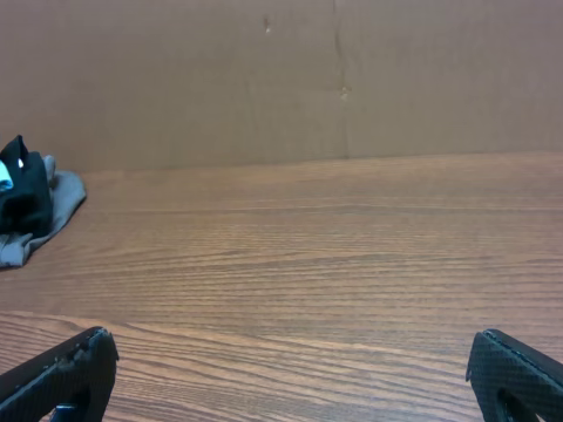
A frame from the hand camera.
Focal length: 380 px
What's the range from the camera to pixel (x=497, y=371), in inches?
3.2in.
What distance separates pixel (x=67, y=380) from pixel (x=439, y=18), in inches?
~22.0in
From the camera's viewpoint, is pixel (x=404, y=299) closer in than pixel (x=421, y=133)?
Yep
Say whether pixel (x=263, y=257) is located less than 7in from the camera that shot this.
Nope
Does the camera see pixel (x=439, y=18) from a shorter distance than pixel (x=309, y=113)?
Yep
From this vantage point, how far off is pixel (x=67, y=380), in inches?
That's 3.0in.
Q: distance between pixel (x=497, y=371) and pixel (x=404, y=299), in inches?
I get 10.5in.
